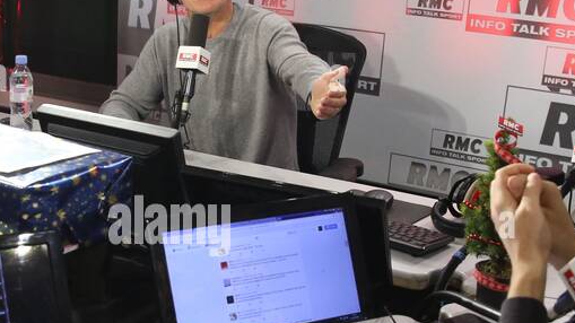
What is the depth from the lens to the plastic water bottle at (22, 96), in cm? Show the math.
Edge pixels: (20, 54), (20, 127)
True size across the view: about 25.2 cm
Size in the image = 127 - 54 = 73 px
Focal length: about 870 px
Distance from the camera = focal length * true size / size in the image = 870 * 25.2 / 73 = 300.3 cm
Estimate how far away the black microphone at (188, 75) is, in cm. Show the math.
Edge pixels: (201, 13), (181, 130)
True size across the view: about 37.6 cm
Size in the image = sqrt((201 - 181)^2 + (130 - 13)^2) = 119 px
Distance from the camera = focal length * true size / size in the image = 870 * 37.6 / 119 = 274.9 cm
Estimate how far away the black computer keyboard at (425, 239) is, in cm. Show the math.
Edge pixels: (388, 228), (450, 245)
True size across the view: about 16.4 cm
Size in the image = sqrt((450 - 388)^2 + (245 - 228)^2) = 64 px
Distance from the camera = focal length * true size / size in the image = 870 * 16.4 / 64 = 222.9 cm
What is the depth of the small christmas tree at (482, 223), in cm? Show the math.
Edge pixels: (509, 118), (493, 305)
True size across the view: about 41.4 cm
Size in the image = sqrt((509 - 493)^2 + (305 - 118)^2) = 188 px
Distance from the camera = focal length * true size / size in the image = 870 * 41.4 / 188 = 191.6 cm
